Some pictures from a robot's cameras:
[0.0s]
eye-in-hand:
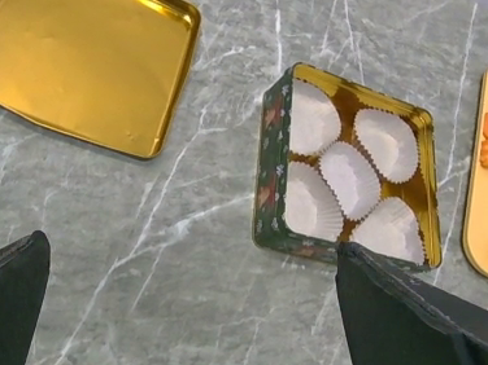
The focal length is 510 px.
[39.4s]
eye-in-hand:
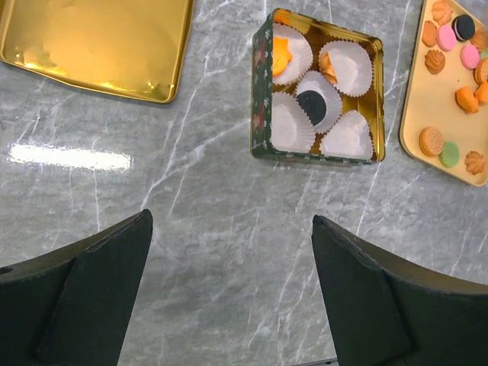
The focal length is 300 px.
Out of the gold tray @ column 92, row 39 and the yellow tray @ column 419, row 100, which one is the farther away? the yellow tray
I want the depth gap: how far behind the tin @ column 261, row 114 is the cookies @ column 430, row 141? 13.3 cm
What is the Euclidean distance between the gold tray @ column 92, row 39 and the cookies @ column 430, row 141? 50.1 cm
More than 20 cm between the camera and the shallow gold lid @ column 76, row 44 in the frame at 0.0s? yes
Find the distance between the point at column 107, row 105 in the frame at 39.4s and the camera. 31.6 cm
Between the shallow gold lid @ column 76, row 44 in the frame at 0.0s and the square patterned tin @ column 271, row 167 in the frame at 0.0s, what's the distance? 20.2 cm
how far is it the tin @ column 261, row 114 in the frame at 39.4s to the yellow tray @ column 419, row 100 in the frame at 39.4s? 31.4 cm
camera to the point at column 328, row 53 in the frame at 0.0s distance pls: 57.8 cm
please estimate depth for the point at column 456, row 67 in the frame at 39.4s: 53.4 cm
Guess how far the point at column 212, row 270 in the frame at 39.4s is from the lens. 34.7 cm
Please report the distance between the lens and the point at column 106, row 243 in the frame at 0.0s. 39.4 cm
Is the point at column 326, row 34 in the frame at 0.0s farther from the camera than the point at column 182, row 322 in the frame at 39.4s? yes
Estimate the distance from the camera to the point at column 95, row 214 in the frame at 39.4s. 30.5 cm
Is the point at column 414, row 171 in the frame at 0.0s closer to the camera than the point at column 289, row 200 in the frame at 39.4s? no
